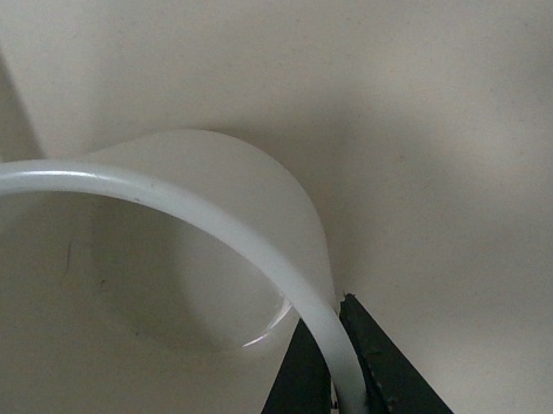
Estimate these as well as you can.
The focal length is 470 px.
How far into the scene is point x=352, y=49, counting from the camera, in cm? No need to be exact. In camera coordinates, point x=352, y=49 has a depth of 15 cm.
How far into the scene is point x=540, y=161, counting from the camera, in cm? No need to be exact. Point x=540, y=161 appears at a camera distance of 16 cm.
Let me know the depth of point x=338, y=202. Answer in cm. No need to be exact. The z-distance from the camera to point x=338, y=202 is 16 cm.
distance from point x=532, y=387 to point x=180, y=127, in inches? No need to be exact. Taking depth into account, point x=532, y=387 and point x=180, y=127 are 6 in apart.
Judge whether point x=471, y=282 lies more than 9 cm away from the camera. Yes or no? yes
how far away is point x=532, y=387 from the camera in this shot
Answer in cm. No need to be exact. Measured from the camera, point x=532, y=387 is 18 cm away.
